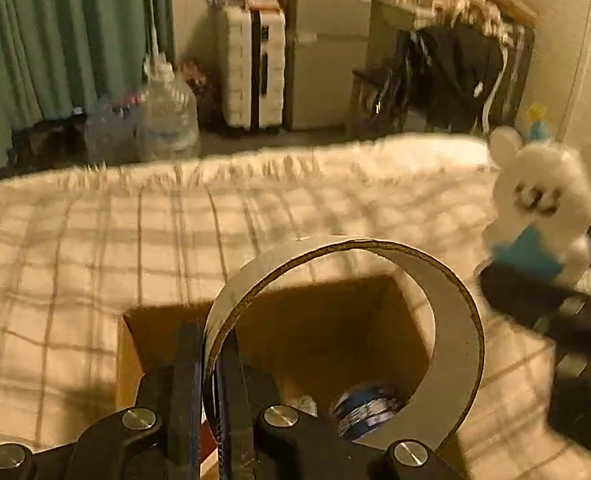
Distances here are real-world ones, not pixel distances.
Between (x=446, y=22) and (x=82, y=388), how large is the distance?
1.596 meters

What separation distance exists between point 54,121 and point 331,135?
59.44 inches

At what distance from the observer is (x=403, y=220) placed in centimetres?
48.1

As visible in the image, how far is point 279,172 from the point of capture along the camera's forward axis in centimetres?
72.5

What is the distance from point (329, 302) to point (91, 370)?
217 mm

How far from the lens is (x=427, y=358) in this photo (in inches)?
11.32

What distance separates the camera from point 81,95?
2014mm

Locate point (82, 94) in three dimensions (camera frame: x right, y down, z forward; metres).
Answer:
(-1.144, -0.815, 2.007)

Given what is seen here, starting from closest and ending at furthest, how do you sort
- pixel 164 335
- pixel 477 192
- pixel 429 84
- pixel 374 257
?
pixel 164 335 → pixel 374 257 → pixel 477 192 → pixel 429 84

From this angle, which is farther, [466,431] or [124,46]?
[124,46]

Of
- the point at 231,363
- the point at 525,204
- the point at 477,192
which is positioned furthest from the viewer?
the point at 477,192

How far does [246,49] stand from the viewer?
5.743 ft

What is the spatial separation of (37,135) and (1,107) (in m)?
0.263

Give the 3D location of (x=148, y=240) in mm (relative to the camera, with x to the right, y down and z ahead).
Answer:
(-166, 1, 458)

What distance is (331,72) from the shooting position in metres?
1.984

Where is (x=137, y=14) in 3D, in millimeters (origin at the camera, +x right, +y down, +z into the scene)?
(-776, -1196, 1877)

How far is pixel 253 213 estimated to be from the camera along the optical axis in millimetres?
525

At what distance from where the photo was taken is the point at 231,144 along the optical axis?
197.5 cm

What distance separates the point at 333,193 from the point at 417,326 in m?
0.290

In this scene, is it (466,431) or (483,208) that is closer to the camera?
(466,431)

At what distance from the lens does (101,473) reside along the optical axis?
0.058 meters

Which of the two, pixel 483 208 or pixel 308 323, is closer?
pixel 308 323

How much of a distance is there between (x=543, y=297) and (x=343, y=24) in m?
2.030
